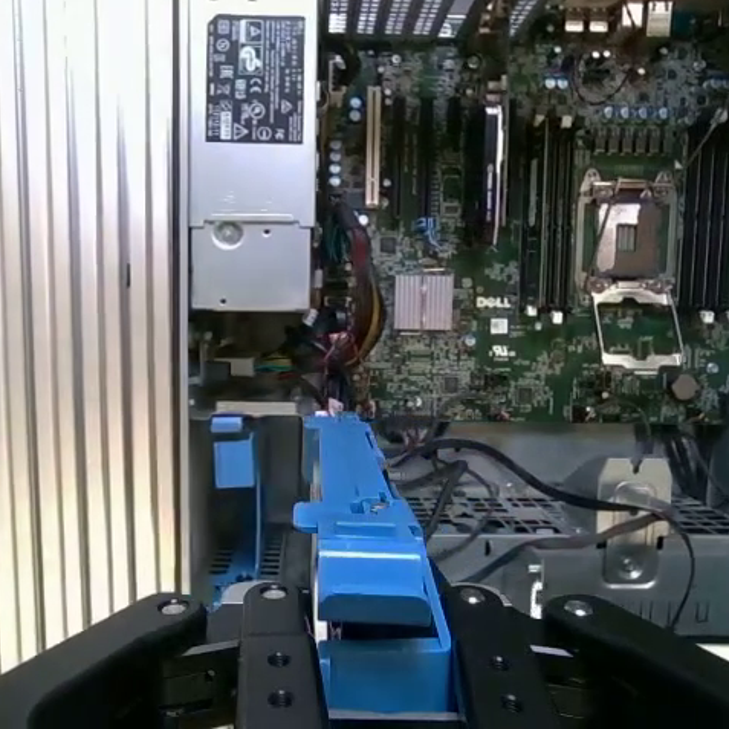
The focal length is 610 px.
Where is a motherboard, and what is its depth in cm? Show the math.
Pixel: (543, 194)
Edge pixels: (532, 421), (539, 32)
Size in the image = sqrt((539 - 532)^2 + (421 - 32)^2) = 389 px
Real size: about 29.8 cm
Distance from the camera = focal length * real size / size in the image = 610 * 29.8 / 389 = 46.7 cm
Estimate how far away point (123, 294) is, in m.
0.508
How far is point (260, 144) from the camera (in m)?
0.318
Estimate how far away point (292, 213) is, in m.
0.321
